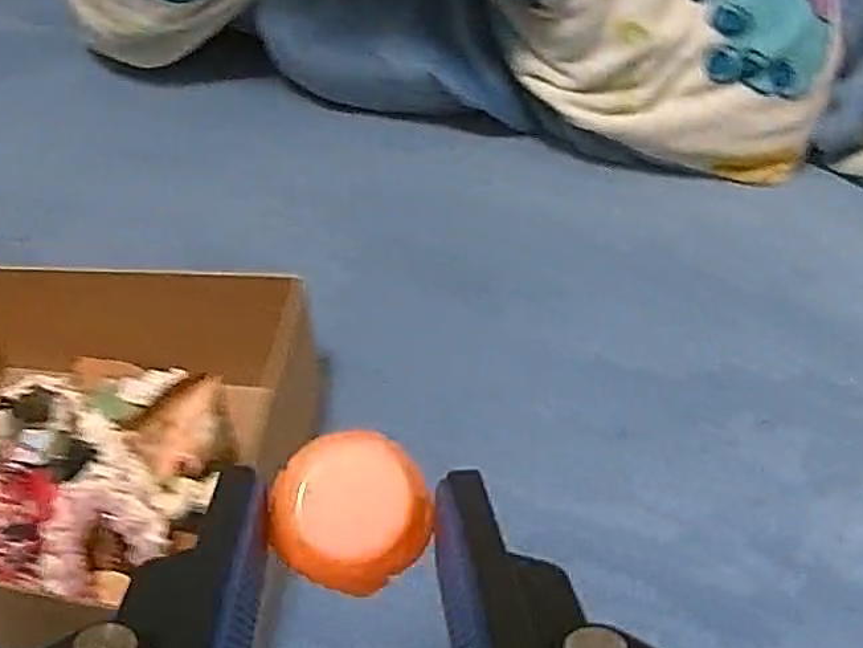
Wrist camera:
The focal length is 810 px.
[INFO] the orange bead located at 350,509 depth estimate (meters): 0.118
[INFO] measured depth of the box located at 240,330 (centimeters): 40.0
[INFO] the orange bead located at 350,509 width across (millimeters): 25
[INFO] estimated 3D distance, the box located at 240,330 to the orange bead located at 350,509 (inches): 11.3
